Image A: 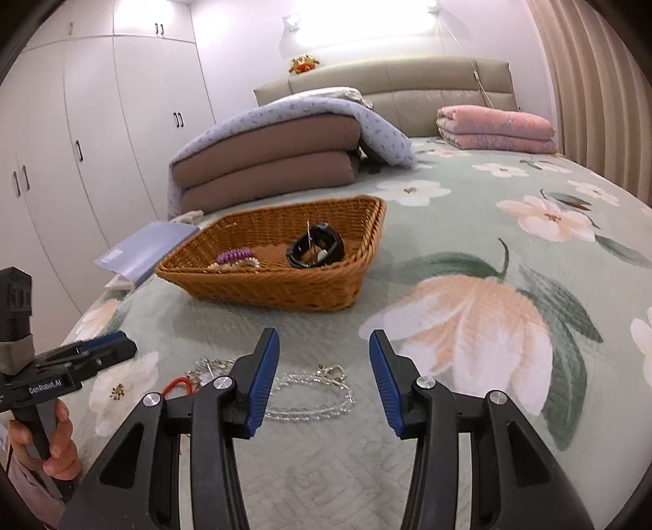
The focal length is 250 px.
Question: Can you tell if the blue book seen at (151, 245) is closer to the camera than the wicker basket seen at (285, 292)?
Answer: No

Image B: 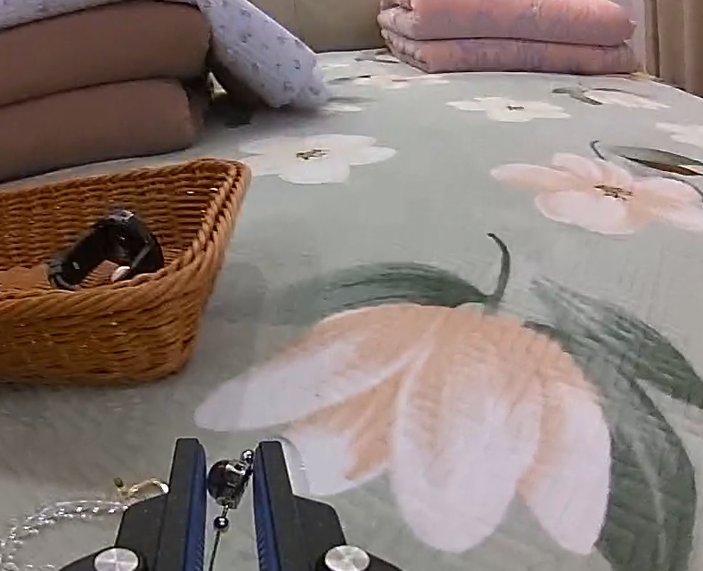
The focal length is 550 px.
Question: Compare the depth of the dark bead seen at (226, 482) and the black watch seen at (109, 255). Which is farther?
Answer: black watch

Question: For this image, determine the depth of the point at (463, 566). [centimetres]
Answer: 15.9

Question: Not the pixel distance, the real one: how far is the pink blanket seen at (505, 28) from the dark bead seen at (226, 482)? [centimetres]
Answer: 128.2

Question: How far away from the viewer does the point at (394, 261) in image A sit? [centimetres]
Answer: 29.7

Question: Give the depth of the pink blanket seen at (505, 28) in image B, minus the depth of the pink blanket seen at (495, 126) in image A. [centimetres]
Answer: 33.4

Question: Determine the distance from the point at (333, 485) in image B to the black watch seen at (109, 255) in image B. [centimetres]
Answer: 19.2

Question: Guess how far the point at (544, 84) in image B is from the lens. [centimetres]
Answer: 103.6

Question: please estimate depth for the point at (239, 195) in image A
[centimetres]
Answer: 71.7

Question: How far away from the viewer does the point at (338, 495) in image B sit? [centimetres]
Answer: 18.6

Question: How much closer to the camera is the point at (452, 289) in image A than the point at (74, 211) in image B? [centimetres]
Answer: 12.1

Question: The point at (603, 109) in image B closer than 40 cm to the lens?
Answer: No

